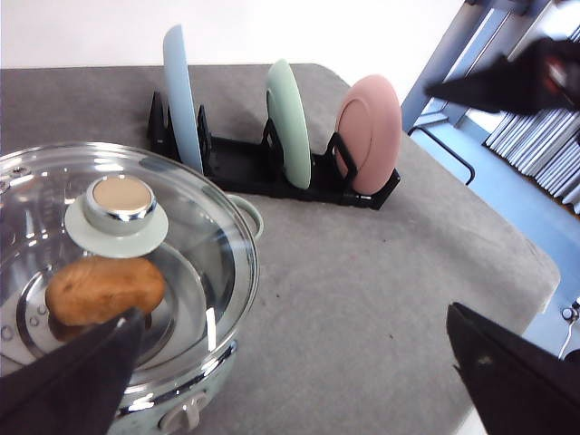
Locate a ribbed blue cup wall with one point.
Can't see any ribbed blue cup wall.

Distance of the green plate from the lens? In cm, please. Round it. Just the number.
58

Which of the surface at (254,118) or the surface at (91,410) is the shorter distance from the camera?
surface at (91,410)

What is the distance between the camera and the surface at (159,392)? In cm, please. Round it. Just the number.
28

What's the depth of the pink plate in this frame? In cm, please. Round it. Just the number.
66

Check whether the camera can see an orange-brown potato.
Yes.

